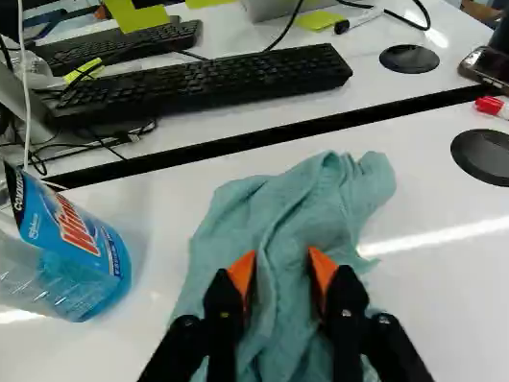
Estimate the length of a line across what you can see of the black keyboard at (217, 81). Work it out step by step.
True span ≈ 42.5 cm
Endpoints: (56, 107), (345, 62)
Apparent span = √((345 − 56)² + (107 − 62)²) = 292 px
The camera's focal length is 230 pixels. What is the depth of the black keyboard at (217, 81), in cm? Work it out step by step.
Depth = focal length × true span ÷ apparent span = 230 × 42.5 ÷ 292 = 33.5 cm
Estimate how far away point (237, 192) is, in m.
0.221
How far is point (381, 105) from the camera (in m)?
0.312
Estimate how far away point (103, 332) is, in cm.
19.5
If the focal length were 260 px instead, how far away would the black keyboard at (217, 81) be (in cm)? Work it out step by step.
Depth = focal length × true span ÷ apparent span = 260 × 42.5 ÷ 292 = 37.8 cm
